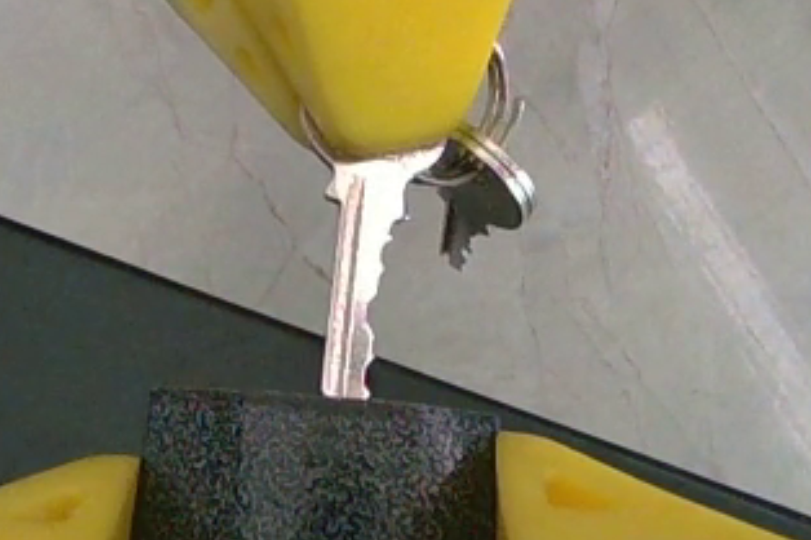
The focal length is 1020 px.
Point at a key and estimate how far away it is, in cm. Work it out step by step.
Position in the image: (368, 187)
Opposite edges: (322, 367), (387, 155)
Size in pixels = √((387 − 322)² + (367 − 155)²) = 222 px
Physical size ≈ 2.3 cm
Distance from the camera = focal length × physical size ÷ size in pixels = 1020 × 2.3 ÷ 222 = 10.6 cm
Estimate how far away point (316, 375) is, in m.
0.110
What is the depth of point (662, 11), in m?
0.325
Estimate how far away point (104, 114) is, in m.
0.316
